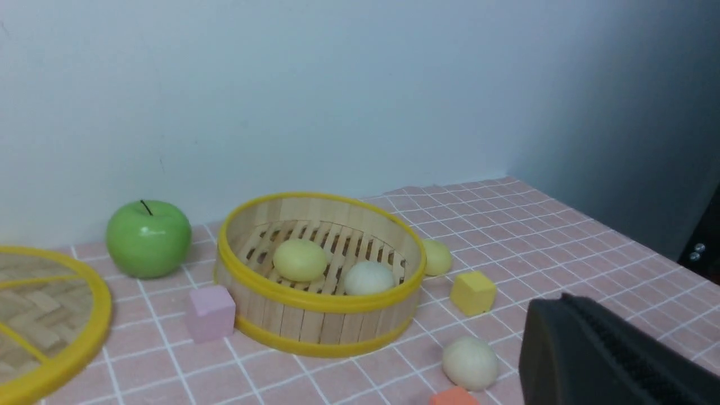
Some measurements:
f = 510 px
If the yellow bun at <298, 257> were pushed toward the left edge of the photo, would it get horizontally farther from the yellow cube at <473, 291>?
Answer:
yes
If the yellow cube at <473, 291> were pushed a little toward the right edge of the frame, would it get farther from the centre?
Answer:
yes
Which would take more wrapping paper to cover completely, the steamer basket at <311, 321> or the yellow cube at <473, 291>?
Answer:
the steamer basket
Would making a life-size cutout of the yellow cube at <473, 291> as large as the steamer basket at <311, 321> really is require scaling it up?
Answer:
yes
